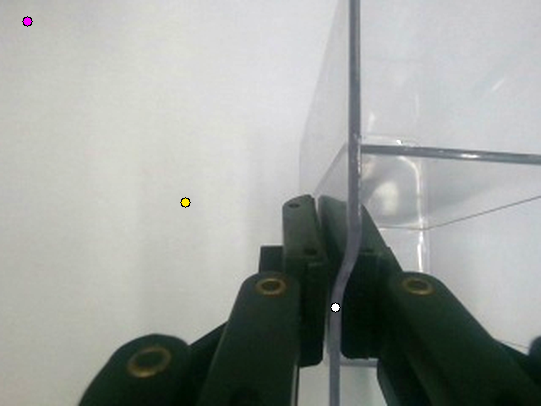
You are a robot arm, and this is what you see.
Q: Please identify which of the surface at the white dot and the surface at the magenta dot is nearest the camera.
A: I'd say the surface at the white dot.
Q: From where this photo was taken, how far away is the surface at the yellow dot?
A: Approximately 19 cm.
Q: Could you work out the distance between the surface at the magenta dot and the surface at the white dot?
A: ~24 cm
